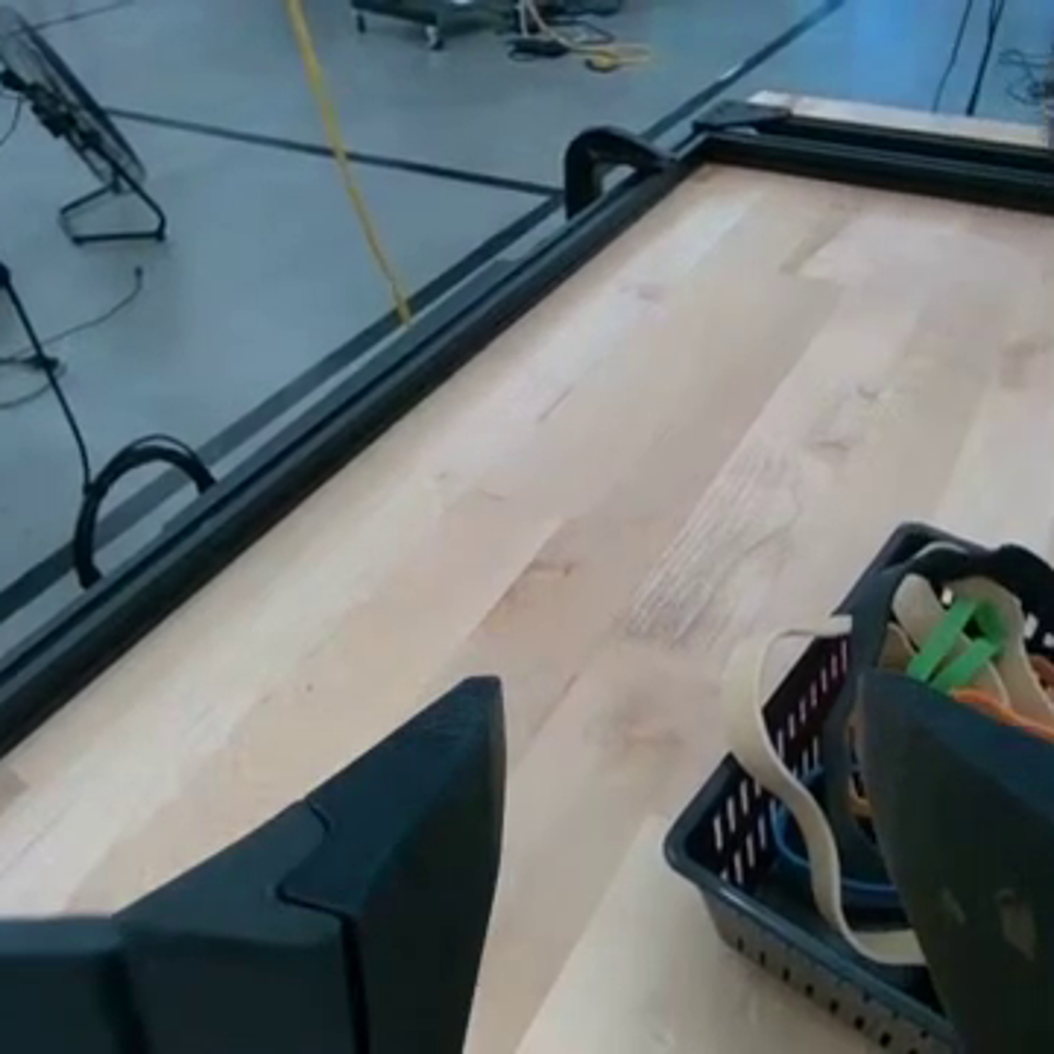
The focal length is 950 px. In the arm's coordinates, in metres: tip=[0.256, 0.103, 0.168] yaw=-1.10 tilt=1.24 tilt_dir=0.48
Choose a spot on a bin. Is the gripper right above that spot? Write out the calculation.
Bin: pixel (774, 944)
Where the gripper would land: below the picture
Offset right in the picture: about 0.034 m
Offset up in the picture: about 0.044 m
Picture right, in the arm's axes = (cos(yaw), sin(yaw)) = (cos(-1.10), sin(-1.10)) = (0.454, -0.891)
Picture up, in the arm's axes = (-sin(yaw), cos(yaw)) = (0.891, 0.454)
Move = offset right * picture right + offset up * picture up = 0.034 * (0.454, -0.891) + 0.044 * (0.891, 0.454) = (0.055, -0.010) m
Goal = tip + move = (0.256, 0.103) + (0.055, -0.010) = (0.311, 0.093) m
Distance to move = sqrt(0.055^2 + (-0.010)^2) = 0.056 m
Lined up (within 0.02 m)? 0.056 >= 0.02, so no
